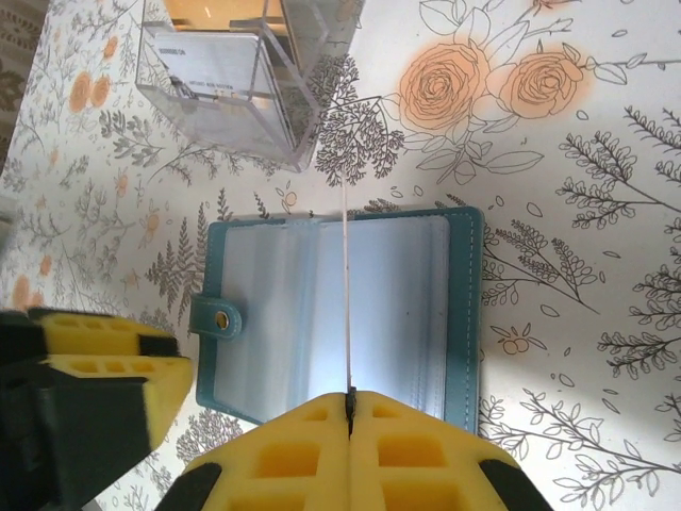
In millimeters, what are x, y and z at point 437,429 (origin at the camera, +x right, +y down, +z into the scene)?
(16, 30, 72)

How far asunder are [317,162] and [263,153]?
29 mm

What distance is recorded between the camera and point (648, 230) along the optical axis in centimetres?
13.2

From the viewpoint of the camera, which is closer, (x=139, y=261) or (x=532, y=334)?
(x=532, y=334)

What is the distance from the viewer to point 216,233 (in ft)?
0.779

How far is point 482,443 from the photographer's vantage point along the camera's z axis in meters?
0.068

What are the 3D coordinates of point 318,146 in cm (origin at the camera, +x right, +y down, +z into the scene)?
(-1.3, -5.6, 21.3)

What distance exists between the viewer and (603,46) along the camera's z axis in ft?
0.478

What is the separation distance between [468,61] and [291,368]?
155mm

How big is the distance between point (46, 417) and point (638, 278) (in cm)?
20.9

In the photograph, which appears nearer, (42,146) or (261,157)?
(261,157)

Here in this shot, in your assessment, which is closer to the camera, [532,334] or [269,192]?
[532,334]

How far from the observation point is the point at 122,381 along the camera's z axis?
164 mm

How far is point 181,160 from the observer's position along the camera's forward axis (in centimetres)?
27.8

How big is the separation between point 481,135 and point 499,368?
3.58 inches

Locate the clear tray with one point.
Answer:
[293,128]

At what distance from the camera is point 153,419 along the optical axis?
0.174 metres

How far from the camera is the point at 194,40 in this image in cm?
20.1

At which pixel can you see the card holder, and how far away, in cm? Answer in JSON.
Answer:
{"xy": [320, 320], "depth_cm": 18.5}
